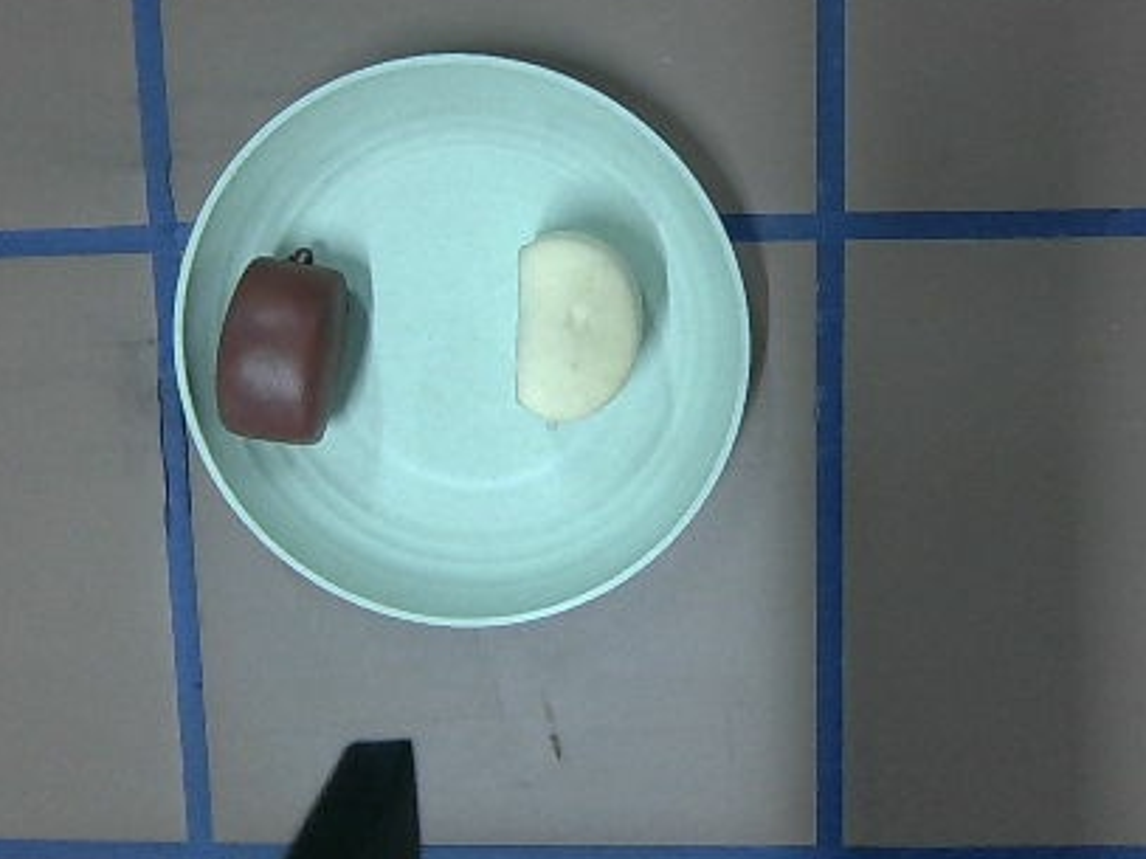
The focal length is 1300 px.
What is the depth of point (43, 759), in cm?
50.4
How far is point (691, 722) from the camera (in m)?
0.493
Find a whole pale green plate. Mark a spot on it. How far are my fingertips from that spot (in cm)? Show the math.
Where the fingertips would meet: pixel (806, 767), depth ~ 16.0 cm
Whole pale green plate: pixel (460, 567), depth ~ 47.7 cm
Forward = object depth - fingertip depth = 47.7 - 16.0 = 31.7 cm
Right of the fingertips ~ -10.4 cm
Down from the fingertips ~ 4.2 cm
Straight-line distance = sqrt(forward**2 + right**2 + down**2) = sqrt(31.7**2 + (-10.4)**2 + 4.2**2) = 33.6 cm
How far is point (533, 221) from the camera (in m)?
0.469
